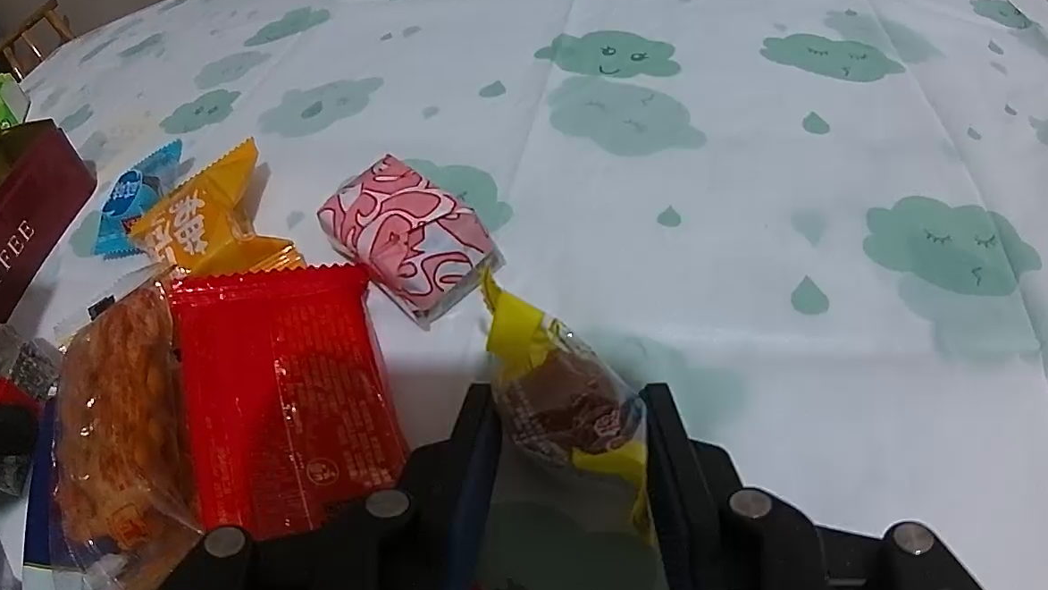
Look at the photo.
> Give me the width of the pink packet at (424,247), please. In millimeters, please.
31 millimeters
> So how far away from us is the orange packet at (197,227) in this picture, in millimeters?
149 millimeters
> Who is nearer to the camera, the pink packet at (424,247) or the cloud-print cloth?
the pink packet
